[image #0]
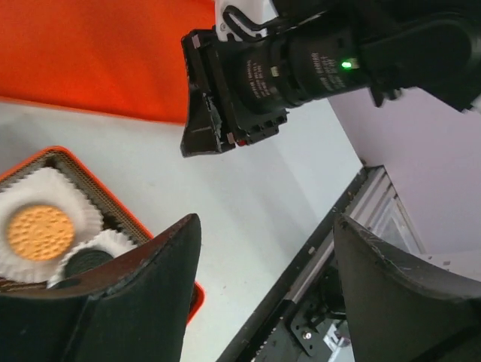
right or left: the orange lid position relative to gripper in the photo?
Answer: left
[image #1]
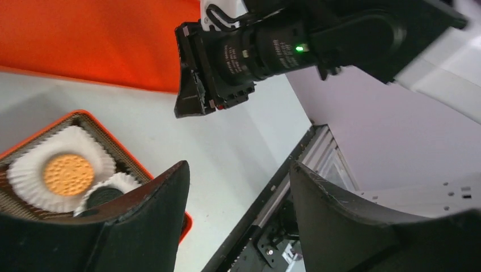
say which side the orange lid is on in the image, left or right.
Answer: left
